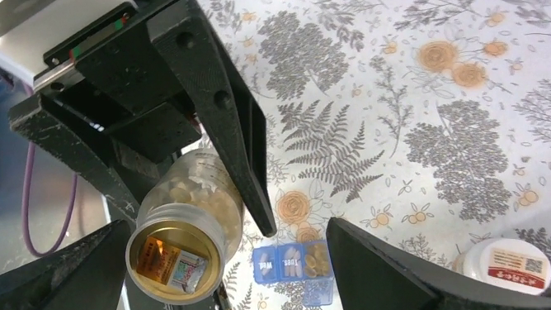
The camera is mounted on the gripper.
Which is further into the scene, the orange label at (512, 267) or the pill box at (265, 253)?
(A) the orange label
(B) the pill box
Answer:
(B) the pill box
How wide should I open the fingers to get around the orange label at (512, 267)?
(A) 0.02 m
(B) 0.08 m
(C) 0.04 m
Answer:
(A) 0.02 m
Estimate the true distance between the pill box at (265, 253) and the orange label at (512, 267).
(A) 0.11 m
(B) 0.22 m
(C) 0.05 m
Answer:
(B) 0.22 m
